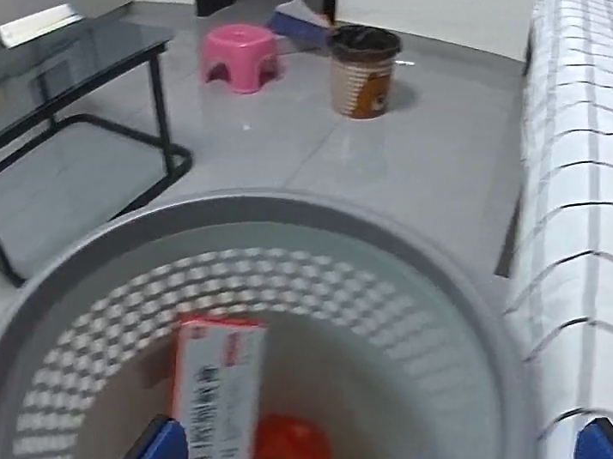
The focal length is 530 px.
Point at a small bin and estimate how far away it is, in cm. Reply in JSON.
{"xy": [365, 54], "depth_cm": 160.8}
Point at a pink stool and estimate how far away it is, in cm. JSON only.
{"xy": [245, 50], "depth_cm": 175.7}
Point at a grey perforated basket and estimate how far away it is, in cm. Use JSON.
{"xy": [389, 348], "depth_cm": 32.9}
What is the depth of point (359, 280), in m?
0.31
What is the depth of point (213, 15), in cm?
247.9
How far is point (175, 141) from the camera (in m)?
1.61
